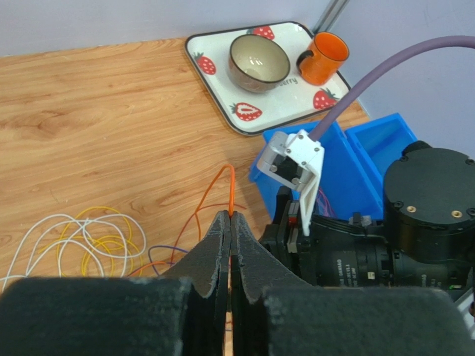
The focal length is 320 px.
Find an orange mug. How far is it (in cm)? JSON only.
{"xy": [320, 60], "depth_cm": 68.9}
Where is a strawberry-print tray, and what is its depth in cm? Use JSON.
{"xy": [255, 111], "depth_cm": 66.4}
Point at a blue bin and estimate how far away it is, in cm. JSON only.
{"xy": [352, 194], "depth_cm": 56.5}
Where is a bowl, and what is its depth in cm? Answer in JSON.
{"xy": [259, 60], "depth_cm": 68.5}
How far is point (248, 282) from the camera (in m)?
0.073
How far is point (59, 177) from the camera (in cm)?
49.2
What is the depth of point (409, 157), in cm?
20.3
